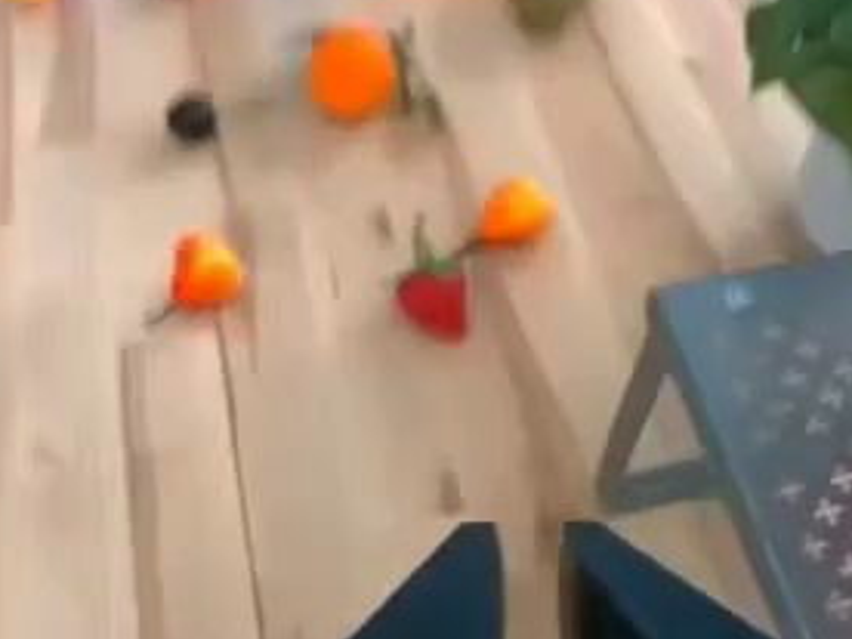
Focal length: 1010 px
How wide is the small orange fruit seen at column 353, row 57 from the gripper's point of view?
0.044 metres
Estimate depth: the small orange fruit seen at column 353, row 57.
0.491 metres
